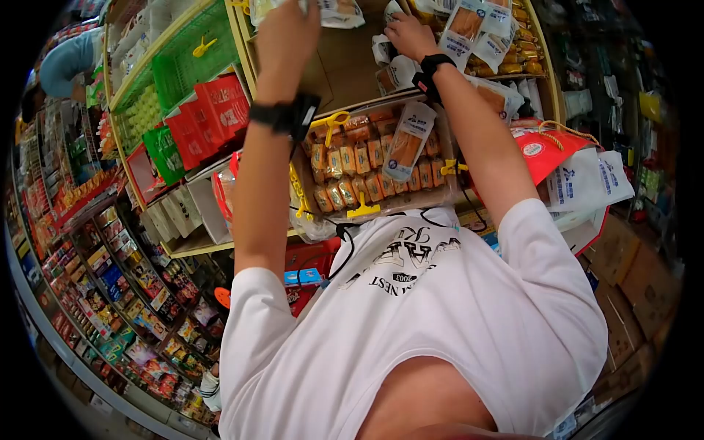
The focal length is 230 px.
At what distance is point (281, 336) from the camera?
213 millimetres

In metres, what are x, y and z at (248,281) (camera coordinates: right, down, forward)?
(-0.117, 0.088, 0.236)

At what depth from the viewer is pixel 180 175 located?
23.76 inches

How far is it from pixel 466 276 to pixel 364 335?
125 mm

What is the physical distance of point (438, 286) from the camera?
0.701 feet

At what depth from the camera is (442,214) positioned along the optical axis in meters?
0.518

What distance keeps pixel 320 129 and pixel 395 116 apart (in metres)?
0.223

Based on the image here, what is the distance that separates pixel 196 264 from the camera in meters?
1.787

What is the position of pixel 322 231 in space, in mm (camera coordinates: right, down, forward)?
(-69, 65, 601)

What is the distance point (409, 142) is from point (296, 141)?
0.328 metres

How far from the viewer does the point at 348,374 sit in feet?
0.516

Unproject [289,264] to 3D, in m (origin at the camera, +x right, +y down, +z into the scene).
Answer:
(-0.407, 0.398, 1.493)

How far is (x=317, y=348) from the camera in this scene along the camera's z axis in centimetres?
18.9

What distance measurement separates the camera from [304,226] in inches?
23.06

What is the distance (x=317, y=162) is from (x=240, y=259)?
0.388 m

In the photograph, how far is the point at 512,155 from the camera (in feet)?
0.723

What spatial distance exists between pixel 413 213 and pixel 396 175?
0.107 metres
